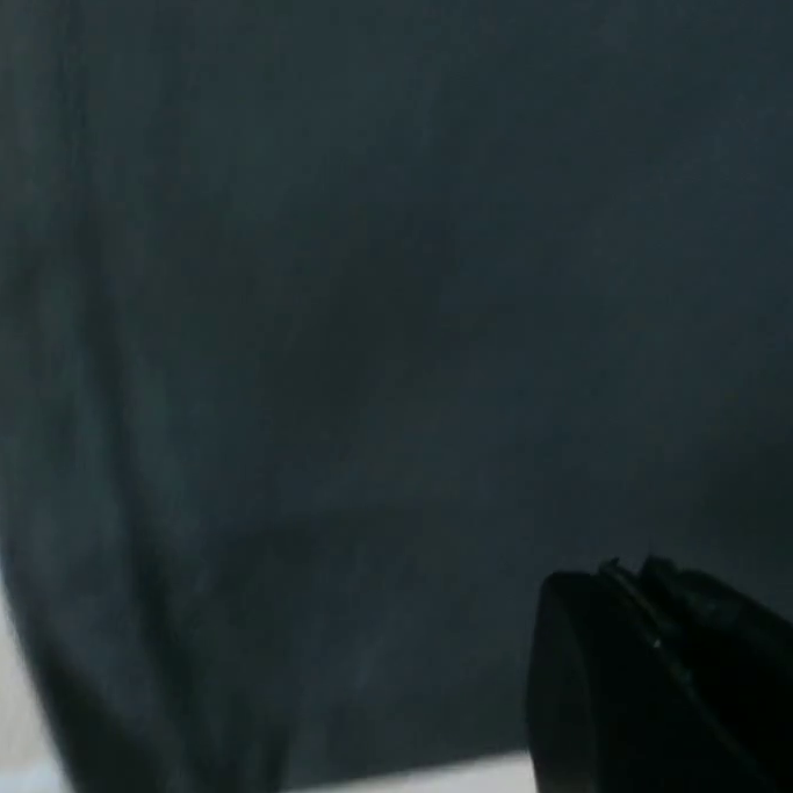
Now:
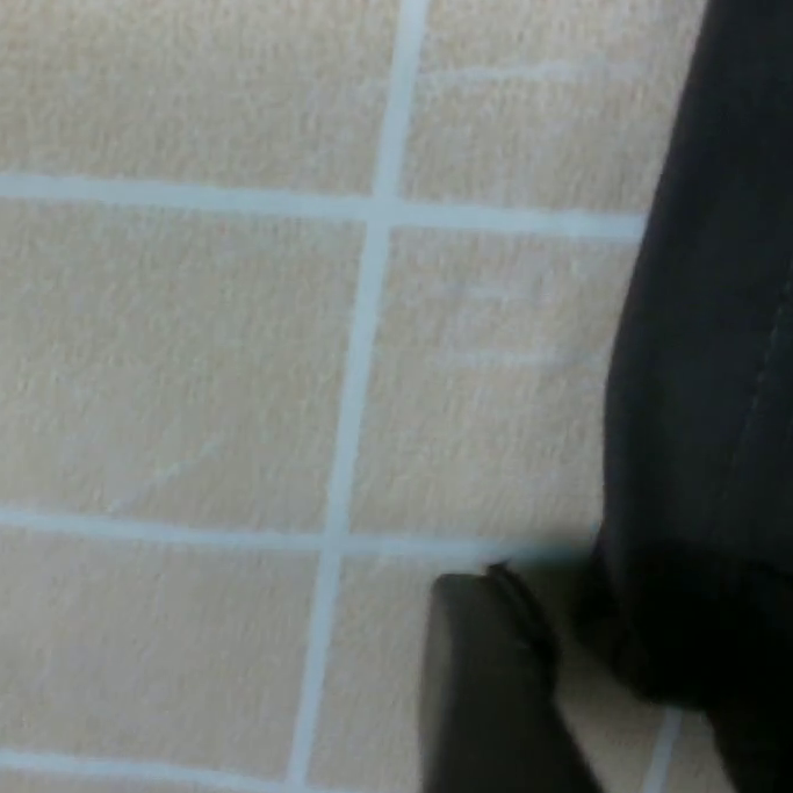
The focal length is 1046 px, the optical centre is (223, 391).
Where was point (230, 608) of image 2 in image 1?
out of view
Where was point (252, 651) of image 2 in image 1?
out of view
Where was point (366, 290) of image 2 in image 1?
out of view
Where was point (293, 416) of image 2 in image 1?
out of view
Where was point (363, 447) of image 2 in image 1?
out of view
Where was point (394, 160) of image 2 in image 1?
out of view
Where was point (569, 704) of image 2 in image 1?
on the gripper
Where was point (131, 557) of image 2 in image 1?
out of view
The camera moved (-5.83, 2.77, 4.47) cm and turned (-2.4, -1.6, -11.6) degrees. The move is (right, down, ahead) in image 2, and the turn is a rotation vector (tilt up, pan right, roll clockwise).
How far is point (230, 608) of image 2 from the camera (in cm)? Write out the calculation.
In image 1: out of view, so can't triangulate
Depth: about 13.3 cm
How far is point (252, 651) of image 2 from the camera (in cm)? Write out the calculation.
In image 1: out of view, so can't triangulate
Depth: about 13.5 cm
